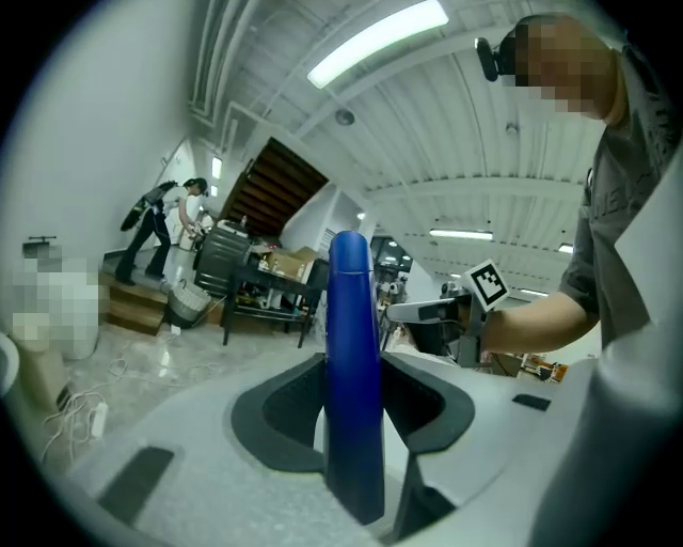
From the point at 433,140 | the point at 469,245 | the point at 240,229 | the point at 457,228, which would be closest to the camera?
the point at 433,140

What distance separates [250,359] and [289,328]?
1053 mm

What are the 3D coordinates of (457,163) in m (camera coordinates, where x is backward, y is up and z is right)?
(-1.583, 1.414, 1.409)

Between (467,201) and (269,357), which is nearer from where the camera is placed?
(269,357)

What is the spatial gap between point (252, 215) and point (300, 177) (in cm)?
139.1

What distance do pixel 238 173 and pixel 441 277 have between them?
7151 mm

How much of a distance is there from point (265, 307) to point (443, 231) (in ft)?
10.537

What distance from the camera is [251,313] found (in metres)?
1.670

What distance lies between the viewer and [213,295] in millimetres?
1655

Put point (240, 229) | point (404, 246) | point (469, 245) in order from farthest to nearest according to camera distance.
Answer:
point (404, 246) > point (469, 245) > point (240, 229)

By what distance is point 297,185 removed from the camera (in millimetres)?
2808

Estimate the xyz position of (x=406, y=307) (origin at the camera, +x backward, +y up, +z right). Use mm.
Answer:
(-232, -49, 89)

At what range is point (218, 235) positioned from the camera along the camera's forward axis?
1.591 metres

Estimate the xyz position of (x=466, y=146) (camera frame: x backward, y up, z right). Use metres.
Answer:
(-1.288, 1.452, 1.362)

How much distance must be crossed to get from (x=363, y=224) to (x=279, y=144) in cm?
209.6

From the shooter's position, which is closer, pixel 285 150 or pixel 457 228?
pixel 285 150

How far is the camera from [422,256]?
5115 millimetres

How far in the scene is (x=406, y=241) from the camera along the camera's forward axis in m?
4.429

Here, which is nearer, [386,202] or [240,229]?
[240,229]

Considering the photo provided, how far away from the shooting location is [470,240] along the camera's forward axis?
123.31 inches

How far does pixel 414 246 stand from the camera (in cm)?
464.3

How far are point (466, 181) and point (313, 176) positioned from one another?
8.219 feet

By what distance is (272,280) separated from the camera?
1585 mm
